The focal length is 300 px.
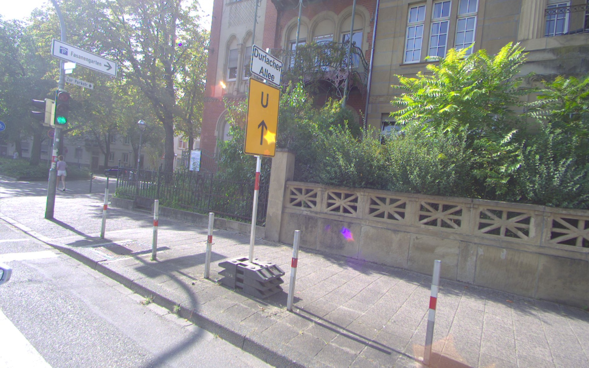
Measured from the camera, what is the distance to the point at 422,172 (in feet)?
18.5

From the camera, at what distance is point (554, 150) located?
501cm

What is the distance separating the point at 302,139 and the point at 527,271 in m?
5.10

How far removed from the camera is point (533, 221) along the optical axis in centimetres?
466

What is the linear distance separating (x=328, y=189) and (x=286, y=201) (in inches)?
41.5

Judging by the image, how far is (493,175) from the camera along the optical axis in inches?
200

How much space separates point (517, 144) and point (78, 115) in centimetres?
3010

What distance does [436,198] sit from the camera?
17.4 feet

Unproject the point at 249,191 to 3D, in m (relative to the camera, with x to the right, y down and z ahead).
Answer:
(-1.18, -0.01, 7.71)

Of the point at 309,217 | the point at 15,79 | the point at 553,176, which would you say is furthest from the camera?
the point at 15,79

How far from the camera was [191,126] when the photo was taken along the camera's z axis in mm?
24295

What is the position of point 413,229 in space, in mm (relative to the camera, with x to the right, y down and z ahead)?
(2135, 657, 5517)

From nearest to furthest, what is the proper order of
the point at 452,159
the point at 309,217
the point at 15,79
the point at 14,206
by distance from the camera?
1. the point at 452,159
2. the point at 309,217
3. the point at 14,206
4. the point at 15,79

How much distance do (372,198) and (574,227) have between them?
299 centimetres

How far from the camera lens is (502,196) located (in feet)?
17.3

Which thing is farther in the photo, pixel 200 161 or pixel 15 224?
pixel 200 161

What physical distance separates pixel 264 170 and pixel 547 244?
18.1 feet

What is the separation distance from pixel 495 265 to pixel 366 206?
230cm

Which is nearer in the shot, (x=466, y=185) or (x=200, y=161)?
(x=466, y=185)

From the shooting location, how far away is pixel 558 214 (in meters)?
4.52

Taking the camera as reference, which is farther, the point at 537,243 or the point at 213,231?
the point at 213,231

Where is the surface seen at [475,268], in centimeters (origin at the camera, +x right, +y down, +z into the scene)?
(296, 121, 499)

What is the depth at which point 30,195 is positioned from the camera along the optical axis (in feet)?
40.2
